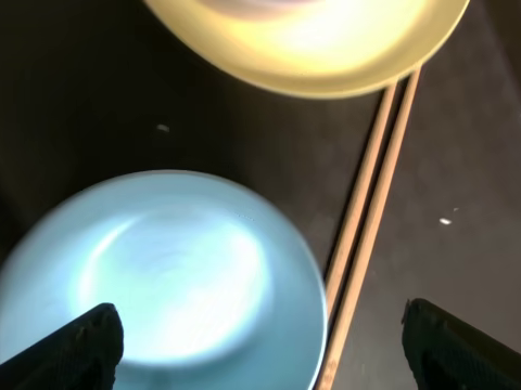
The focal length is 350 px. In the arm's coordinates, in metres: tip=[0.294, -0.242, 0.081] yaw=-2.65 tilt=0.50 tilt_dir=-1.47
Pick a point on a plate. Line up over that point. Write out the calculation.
Plate: pixel (167, 244)
Where the gripper would land: (222, 263)
Gap right in the image ≈ -0.027 m
Gap up in the image ≈ 0.010 m
Image right, in the arm's axes = (cos(yaw), sin(yaw)) = (cos(-2.65), sin(-2.65)) = (-0.882, -0.472)
Image up, in the arm's axes = (-sin(yaw), cos(yaw)) = (0.472, -0.882)
Move = gap right × image right + gap up × image up = -0.027 × (-0.882, -0.472) + 0.010 × (0.472, -0.882) = (0.029, 0.004) m
New position = tip + move = (0.294, -0.242) + (0.029, 0.004) = (0.323, -0.238) m
Length of the move = √(0.029² + 0.004²) = 0.029 m
Lined up before the move (within 0.02 m)? 0.029 ≥ 0.02, so no
